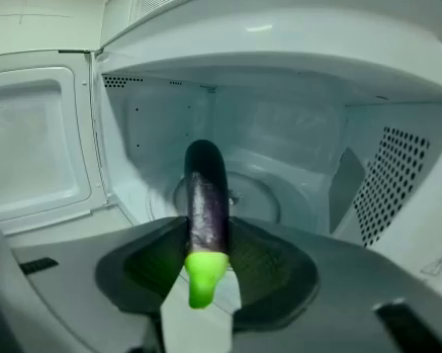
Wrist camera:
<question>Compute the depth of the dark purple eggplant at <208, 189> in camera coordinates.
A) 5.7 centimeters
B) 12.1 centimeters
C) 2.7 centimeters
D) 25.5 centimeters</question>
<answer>B)</answer>
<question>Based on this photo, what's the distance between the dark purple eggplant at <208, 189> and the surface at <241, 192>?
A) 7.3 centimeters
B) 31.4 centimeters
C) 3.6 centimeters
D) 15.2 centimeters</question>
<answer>D)</answer>
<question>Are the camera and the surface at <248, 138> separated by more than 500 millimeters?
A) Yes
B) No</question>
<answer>B)</answer>
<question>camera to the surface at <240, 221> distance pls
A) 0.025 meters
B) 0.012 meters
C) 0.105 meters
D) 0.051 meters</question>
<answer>C)</answer>
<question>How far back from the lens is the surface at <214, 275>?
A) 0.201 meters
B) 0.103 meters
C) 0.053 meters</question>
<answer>B)</answer>
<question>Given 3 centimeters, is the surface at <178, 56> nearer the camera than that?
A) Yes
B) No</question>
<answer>B)</answer>
